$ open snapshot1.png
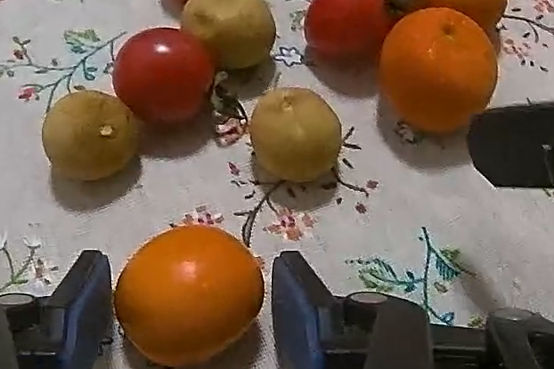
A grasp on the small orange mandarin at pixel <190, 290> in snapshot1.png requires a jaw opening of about 1.3 inches.
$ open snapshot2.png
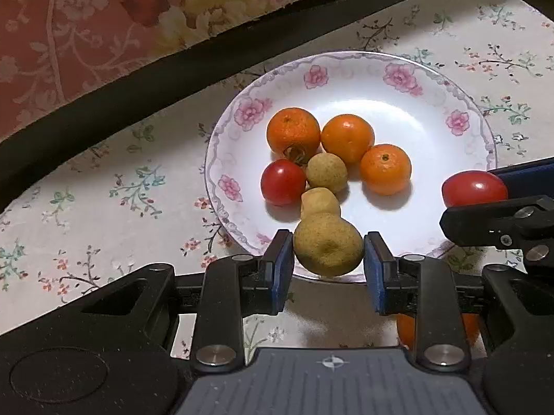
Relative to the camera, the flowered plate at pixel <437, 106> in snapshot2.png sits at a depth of 10.6 inches.
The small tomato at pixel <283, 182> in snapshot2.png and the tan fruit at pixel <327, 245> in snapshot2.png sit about 3.4 inches from each other.
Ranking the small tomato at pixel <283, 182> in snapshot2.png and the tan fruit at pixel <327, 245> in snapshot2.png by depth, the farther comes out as the small tomato.
